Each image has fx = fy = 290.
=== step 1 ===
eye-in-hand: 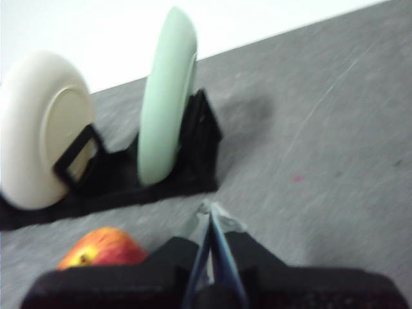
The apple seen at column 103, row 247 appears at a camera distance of 0.222 metres.
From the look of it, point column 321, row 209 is 0.258 metres from the camera.
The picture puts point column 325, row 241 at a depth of 0.233 metres.
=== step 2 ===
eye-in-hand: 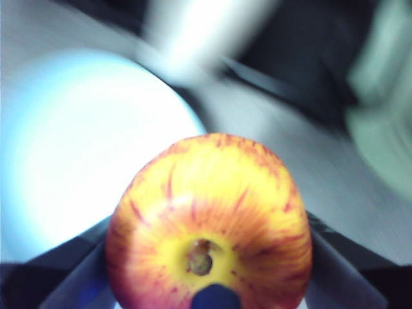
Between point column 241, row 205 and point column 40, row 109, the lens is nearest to point column 241, row 205.
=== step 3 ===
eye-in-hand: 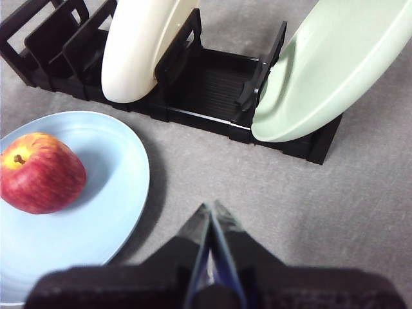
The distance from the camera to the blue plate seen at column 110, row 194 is 0.297 metres.
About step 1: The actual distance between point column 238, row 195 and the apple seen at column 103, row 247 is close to 0.143 metres.
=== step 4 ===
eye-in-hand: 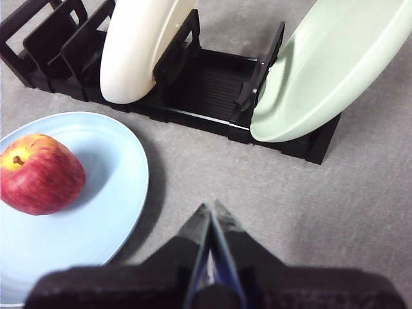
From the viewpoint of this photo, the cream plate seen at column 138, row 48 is 0.225 metres away.
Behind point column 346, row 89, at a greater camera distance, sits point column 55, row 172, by 0.078 metres.
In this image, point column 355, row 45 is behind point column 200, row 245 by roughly 0.129 metres.
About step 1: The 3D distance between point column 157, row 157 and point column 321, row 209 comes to 0.154 metres.
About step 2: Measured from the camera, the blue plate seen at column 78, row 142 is 0.259 metres away.
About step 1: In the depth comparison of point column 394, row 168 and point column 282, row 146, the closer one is point column 394, row 168.
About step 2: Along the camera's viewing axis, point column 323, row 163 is 0.239 metres out.
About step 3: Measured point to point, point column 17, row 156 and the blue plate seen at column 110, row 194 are 0.088 metres apart.
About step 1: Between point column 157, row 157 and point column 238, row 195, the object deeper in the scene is point column 238, row 195.
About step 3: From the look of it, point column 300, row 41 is 0.333 metres from the camera.
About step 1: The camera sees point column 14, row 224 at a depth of 0.401 metres.
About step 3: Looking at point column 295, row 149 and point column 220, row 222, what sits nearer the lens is point column 220, row 222.
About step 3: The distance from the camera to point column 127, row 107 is 0.352 metres.
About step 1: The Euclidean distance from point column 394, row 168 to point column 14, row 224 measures 0.466 metres.
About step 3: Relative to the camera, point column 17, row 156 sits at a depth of 0.245 metres.
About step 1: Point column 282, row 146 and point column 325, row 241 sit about 0.138 metres from each other.
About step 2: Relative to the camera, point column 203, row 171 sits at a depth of 0.076 metres.
